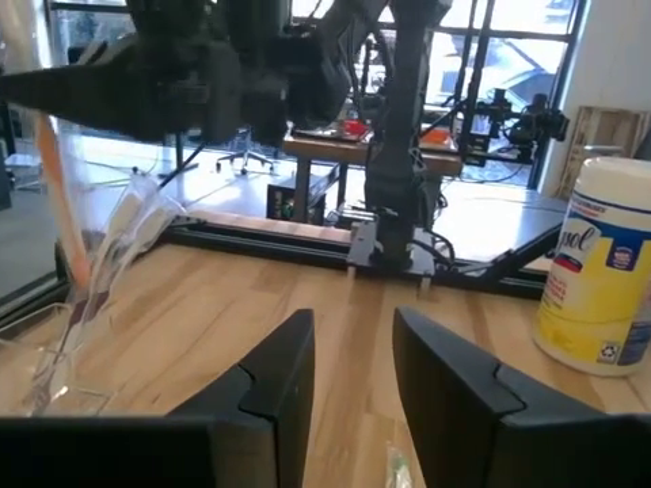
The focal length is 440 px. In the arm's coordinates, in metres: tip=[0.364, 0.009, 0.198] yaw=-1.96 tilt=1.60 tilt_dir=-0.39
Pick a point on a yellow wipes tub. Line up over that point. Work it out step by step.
Yellow wipes tub: at (638, 201)
Spot straight below the gripper: below the picture
Offset right in the picture ≈ 0.277 m
Offset up in the picture ≈ 0.284 m
Picture right, in the arm's axes = (cos(yaw), sin(yaw)) = (cos(-1.96), sin(-1.96)) = (-0.379, -0.925)
Picture up, in the arm's axes = (-sin(yaw), cos(yaw)) = (0.925, -0.379)
Move = offset right · picture right + offset up · picture up = 0.277 · (-0.379, -0.925) + 0.284 · (0.925, -0.379) = (0.158, -0.364) m
New position = tip + move = (0.364, 0.009) + (0.158, -0.364) = (0.522, -0.355) m
Distance to move = √(0.158² + (-0.364)²) = 0.397 m
Lined up already (within 0.02 m)? 0.397 ≥ 0.02, so no
